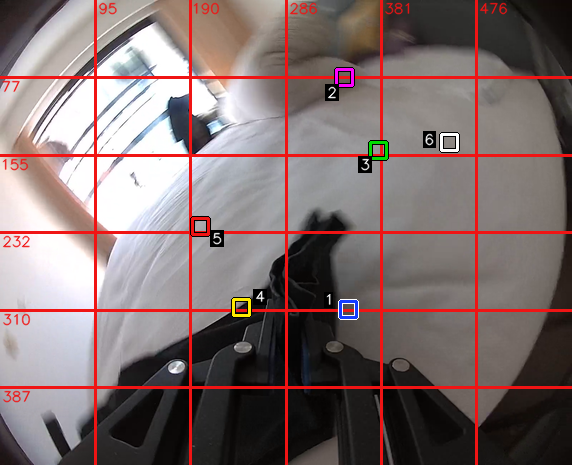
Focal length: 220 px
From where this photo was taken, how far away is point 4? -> 26.7 cm
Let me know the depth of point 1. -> 20.7 cm
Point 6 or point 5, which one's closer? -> point 6
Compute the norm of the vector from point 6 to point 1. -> 33.2 cm
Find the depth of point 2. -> 71.3 cm
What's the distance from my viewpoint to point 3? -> 34.1 cm
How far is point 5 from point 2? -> 85.0 cm
